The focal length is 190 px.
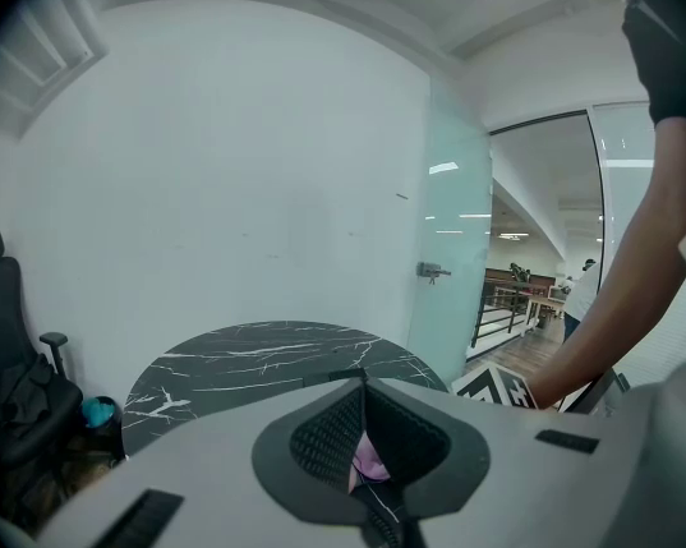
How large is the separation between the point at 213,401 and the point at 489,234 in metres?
1.919

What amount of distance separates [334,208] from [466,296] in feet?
3.903

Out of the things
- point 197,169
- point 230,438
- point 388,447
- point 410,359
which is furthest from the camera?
point 197,169

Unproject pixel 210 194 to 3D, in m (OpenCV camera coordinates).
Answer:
(-0.536, -0.322, 0.683)

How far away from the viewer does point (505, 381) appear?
5.14 inches

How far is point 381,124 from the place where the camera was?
90.1 centimetres

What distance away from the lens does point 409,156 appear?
0.985 m

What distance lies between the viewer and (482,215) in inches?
50.19

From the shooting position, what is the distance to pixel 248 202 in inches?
29.35

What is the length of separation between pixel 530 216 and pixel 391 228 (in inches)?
112.44

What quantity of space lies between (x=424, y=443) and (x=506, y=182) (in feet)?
8.937

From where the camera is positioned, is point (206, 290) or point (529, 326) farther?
point (529, 326)

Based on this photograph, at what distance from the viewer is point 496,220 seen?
3795 mm

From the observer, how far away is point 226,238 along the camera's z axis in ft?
2.402

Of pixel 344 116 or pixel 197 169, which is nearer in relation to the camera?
pixel 197 169

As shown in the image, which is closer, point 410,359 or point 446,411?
point 446,411

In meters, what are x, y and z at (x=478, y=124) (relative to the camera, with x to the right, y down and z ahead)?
(1.087, -1.284, 1.167)

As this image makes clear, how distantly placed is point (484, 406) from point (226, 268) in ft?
2.875

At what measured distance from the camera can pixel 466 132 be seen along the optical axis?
1.119 metres

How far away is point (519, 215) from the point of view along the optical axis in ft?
7.228

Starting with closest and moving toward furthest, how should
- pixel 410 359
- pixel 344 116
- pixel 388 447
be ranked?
pixel 388 447 < pixel 410 359 < pixel 344 116

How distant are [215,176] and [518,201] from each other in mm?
3048

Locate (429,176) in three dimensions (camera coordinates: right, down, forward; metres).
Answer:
(0.518, -0.604, 1.049)
